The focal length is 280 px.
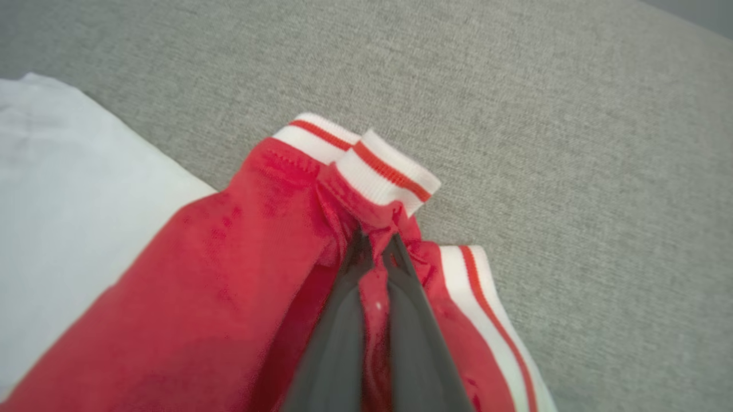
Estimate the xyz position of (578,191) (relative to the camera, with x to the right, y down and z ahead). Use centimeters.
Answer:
(8.4, -0.5, 10.9)

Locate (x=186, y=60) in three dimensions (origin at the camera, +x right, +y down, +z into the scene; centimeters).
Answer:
(-7.2, -5.9, 11.1)

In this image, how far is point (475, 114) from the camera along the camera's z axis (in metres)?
0.11

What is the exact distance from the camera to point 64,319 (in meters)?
0.09

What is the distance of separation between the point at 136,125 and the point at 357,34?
0.314 ft

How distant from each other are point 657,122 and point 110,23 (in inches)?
9.53

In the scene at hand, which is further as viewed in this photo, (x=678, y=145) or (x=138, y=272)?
(x=678, y=145)

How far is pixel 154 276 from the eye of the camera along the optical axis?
8.9 centimetres

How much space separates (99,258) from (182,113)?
0.06 metres

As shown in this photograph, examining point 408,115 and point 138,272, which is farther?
point 408,115

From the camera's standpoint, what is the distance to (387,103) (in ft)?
0.37

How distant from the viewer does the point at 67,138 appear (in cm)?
10.3

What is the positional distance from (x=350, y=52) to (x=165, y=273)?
4.22 inches

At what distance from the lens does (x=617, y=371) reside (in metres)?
0.10

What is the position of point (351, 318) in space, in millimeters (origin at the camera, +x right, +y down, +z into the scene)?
(-3, 27, 66)

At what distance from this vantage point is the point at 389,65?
0.12 metres

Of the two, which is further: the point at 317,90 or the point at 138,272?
the point at 317,90

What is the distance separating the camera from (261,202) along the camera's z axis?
96mm

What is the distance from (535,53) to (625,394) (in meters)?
0.14

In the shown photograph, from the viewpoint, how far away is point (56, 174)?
3.95 inches

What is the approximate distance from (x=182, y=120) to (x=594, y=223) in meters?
0.17
